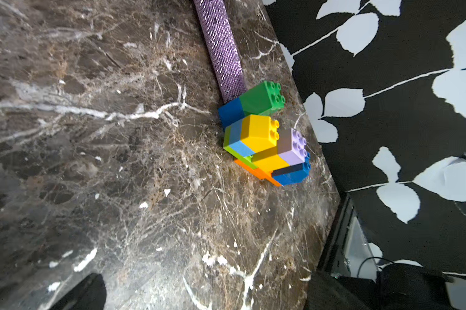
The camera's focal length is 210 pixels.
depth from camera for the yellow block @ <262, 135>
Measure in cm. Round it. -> Close to 24 cm.
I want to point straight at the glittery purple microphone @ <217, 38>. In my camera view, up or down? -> Shift up.
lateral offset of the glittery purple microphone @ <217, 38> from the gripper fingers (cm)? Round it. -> Just about 2 cm right.
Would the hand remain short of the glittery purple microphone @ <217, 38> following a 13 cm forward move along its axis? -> yes
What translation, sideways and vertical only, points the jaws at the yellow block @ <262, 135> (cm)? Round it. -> 7 cm right and 0 cm up should do it.
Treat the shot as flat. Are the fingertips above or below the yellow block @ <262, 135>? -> The fingertips appear below the yellow block @ <262, 135> in the shot.
